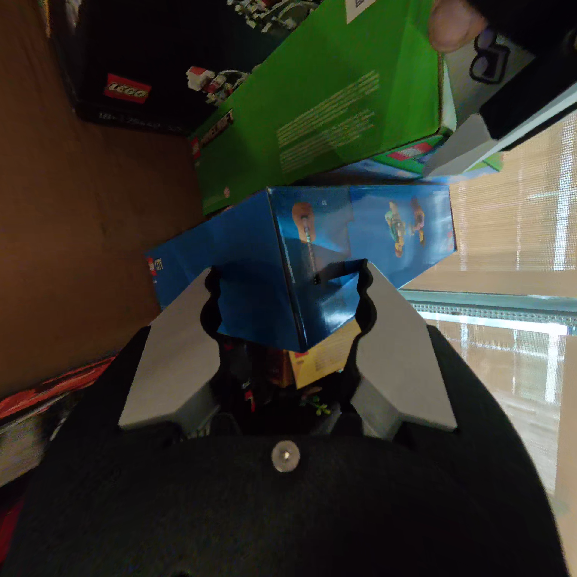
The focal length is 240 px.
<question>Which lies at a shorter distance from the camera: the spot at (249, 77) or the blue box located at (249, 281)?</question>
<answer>the blue box located at (249, 281)</answer>
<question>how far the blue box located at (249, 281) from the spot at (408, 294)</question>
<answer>453mm</answer>
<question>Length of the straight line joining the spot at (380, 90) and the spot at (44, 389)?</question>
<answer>297mm</answer>
